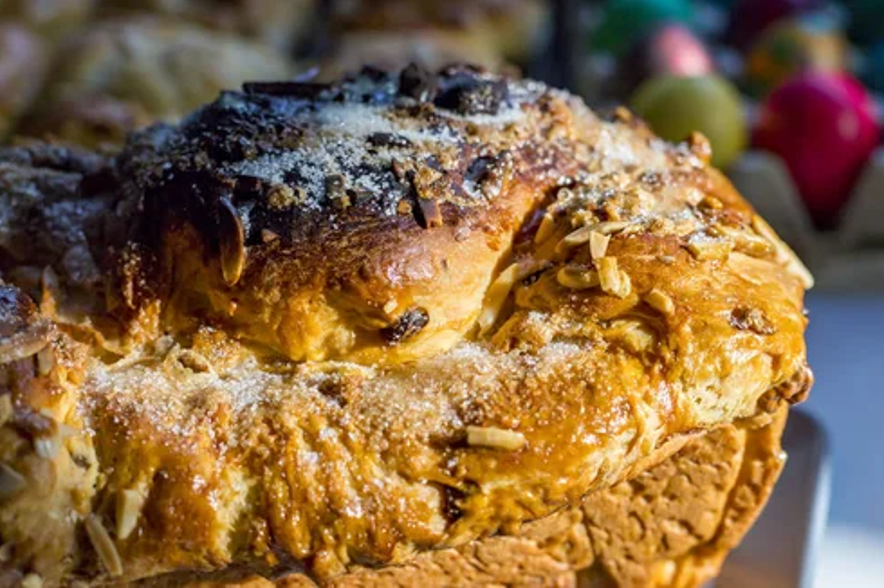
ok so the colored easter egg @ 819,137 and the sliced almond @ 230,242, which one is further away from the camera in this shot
the colored easter egg

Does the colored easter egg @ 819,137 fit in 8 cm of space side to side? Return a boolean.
true

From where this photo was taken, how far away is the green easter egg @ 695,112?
approx. 56.1 cm

